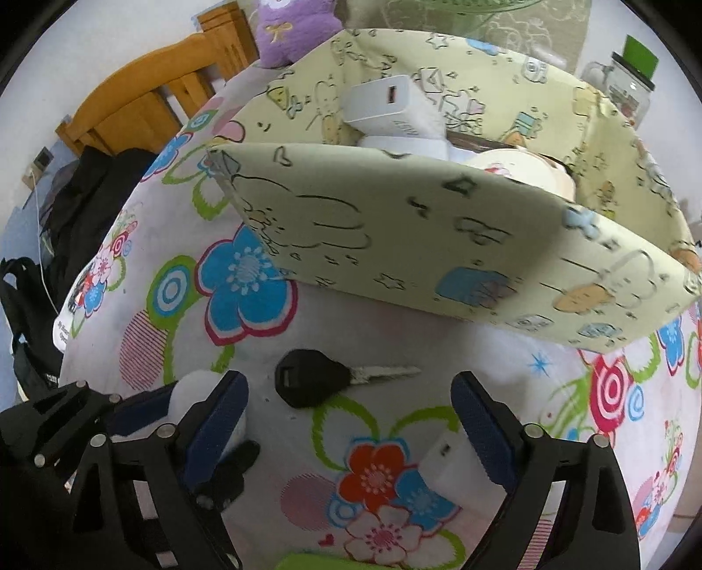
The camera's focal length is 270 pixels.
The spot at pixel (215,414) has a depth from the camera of 8.1 cm.
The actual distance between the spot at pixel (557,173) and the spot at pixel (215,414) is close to 21.0 cm.
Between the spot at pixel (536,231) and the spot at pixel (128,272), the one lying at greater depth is the spot at pixel (128,272).
